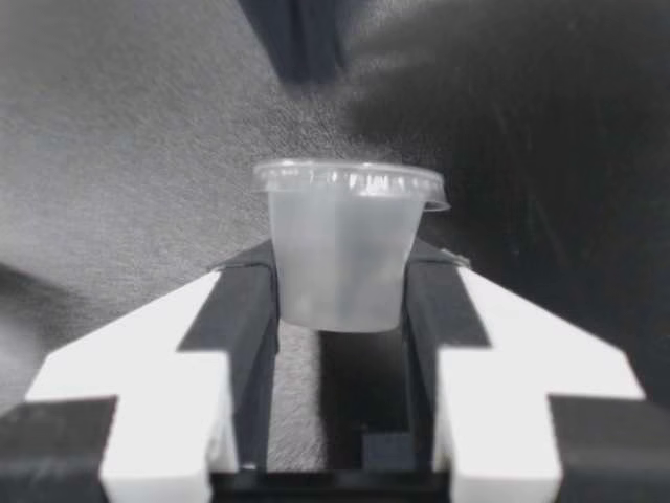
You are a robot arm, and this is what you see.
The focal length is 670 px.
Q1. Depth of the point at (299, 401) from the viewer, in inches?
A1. About 6.5 in.

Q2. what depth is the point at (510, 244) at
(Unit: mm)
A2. Around 160 mm.

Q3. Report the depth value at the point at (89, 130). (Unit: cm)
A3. Maybe 22.2 cm.

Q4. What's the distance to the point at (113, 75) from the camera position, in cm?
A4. 22.7 cm from the camera.

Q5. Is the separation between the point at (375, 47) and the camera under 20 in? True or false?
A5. True.

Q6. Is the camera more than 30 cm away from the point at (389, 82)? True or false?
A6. False.

